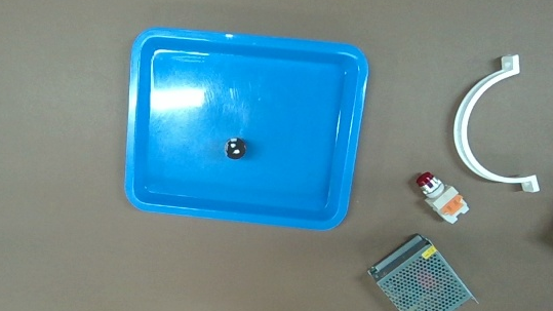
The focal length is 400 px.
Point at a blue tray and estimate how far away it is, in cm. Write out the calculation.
Pixel: (284, 94)
Edge pixels: (129, 116), (357, 139)
Size in the image = √((357 − 129)² + (139 − 116)²) = 229 px
Actual size ≈ 33.0 cm
Depth = focal length × actual size / size in the image = 400 × 33.0 / 229 = 57.6 cm
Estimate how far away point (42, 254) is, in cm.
65.6
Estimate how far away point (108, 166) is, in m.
0.62
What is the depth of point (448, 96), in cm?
57.7
